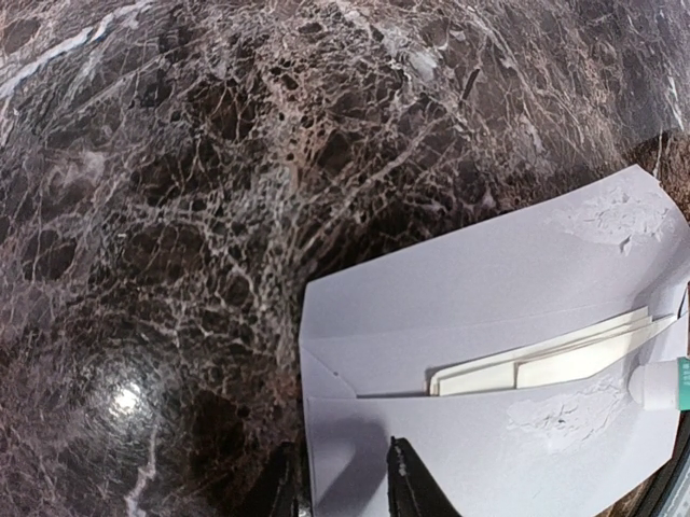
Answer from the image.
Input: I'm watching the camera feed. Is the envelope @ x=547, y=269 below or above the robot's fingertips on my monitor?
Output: above
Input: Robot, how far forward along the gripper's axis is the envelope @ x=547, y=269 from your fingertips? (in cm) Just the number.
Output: 4.2
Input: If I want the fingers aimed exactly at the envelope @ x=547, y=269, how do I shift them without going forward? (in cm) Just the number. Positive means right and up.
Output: 7.2, 3.7
